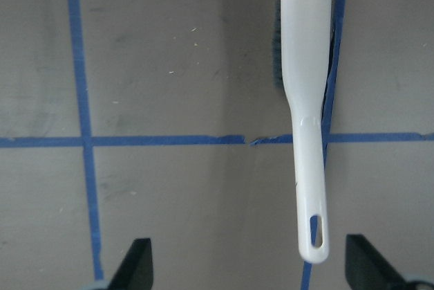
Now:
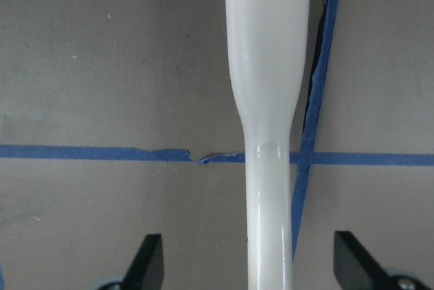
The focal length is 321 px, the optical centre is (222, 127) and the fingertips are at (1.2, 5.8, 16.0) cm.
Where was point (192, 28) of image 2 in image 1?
[248, 50]
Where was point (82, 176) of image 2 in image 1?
[168, 157]
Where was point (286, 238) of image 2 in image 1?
[322, 183]
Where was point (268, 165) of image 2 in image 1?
[309, 133]
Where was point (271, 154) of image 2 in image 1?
[311, 124]
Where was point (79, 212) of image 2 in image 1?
[164, 186]
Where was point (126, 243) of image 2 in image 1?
[197, 209]
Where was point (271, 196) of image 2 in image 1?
[312, 155]
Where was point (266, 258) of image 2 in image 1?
[310, 195]
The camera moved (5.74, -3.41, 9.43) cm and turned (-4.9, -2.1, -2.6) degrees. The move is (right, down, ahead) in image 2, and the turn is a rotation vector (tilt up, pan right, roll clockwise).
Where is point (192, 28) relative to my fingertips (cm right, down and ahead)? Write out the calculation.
Match in image 1: (248, 50)
Lens distortion: small
Corrected for the turn = (248, 50) rotated by (4.9, 2.1, 2.6) degrees = (265, 22)
Parallax in x = 265 - 192 = 73 px
Pixels from centre = 265 - 222 = 43 px
Depth = (focal length * move right - pixels from centre * move ahead) / parallax = (321 * 5.74 - 43 * 9.43) / 73 = (1842.54 - 405.49) / 73 = 1437.05 / 73 = 19.7 cm
Right of the camera = (x - centre x) * depth / focal length = (192 - 222) * 19.7 / 321 = -1.8 cm
Down from the camera = (y - centre y) * depth / focal length = (28 - 127) * 19.7 / 321 = -6.1 cm
Offset = (right, down, depth) - fingertips = (-1.8, -6.1, 19.7) - (1.2, 5.8, 16.0) = (-3.0, -11.9, 3.7) cm
Would closing now pinch that exact spot? no
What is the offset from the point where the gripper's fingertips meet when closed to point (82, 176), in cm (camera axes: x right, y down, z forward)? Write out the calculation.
Match in image 1: (168, 157)
Lens distortion: small
Corrected for the turn = (168, 157) rotated by (4.9, 2.1, 2.6) degrees = (180, 127)
Parallax in x = 180 - 82 = 98 px
Pixels from centre = 180 - 222 = -42 px
Depth = (focal length * move right - pixels from centre * move ahead) / parallax = (321 * 5.74 - (-42) * 9.43) / 98 = (1842.54 - (-396.06)) / 98 = 2238.6 / 98 = 22.8 cm
Right of the camera = (x - centre x) * depth / focal length = (82 - 222) * 22.8 / 321 = -9.9 cm
Down from the camera = (y - centre y) * depth / focal length = (176 - 127) * 22.8 / 321 = 3.5 cm
Offset = (right, down, depth) - fingertips = (-9.9, 3.5, 22.8) - (1.2, 5.8, 16.0) = (-11.1, -2.3, 6.8) cm
Would closing now pinch that exact spot? no
